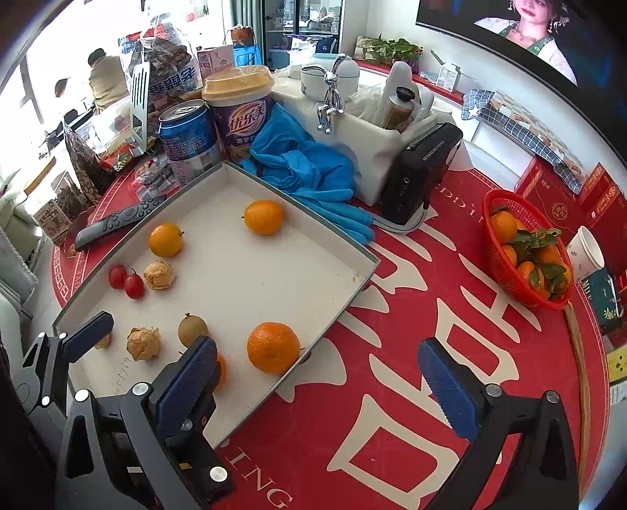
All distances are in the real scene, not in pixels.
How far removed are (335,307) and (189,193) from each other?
19.4 centimetres

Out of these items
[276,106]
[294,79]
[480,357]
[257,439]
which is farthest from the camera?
[294,79]

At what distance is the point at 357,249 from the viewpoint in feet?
0.64

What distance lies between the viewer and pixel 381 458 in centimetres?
13.8

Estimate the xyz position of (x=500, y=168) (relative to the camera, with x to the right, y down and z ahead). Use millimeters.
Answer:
(1118, -601, 1054)

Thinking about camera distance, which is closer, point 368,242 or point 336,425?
point 336,425

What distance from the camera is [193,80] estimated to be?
0.28 metres

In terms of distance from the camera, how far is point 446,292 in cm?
21.4

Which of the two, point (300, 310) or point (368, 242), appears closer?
point (300, 310)

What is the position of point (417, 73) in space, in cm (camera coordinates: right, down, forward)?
(71.7, -136.3, 117.5)

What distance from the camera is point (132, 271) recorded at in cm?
20.5

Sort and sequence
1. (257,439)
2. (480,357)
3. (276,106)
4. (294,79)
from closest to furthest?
(257,439) < (480,357) < (276,106) < (294,79)

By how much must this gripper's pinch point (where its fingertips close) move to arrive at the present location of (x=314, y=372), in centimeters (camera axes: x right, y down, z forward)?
(-0.2, 4.4, 4.5)

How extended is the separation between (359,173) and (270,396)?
219 mm

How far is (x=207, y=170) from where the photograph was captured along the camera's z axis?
0.24 meters

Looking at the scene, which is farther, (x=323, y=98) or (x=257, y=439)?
(x=323, y=98)

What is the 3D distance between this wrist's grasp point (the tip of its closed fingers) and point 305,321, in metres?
0.06

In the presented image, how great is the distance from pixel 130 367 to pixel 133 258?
11.6 cm

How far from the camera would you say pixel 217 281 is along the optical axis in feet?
0.67

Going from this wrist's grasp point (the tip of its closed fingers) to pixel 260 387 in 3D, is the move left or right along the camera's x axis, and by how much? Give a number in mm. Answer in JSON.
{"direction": "left", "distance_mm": 43}

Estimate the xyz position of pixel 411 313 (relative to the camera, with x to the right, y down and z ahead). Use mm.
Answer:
(85, 40, 202)

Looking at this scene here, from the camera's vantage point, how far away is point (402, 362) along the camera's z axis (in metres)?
0.18

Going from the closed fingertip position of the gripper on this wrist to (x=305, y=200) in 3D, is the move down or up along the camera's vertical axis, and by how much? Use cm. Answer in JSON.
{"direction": "up", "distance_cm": 10.0}

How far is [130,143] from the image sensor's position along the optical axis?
292 millimetres

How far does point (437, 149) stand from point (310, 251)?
0.16m

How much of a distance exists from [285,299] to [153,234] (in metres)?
0.14

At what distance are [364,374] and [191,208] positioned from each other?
0.24 meters
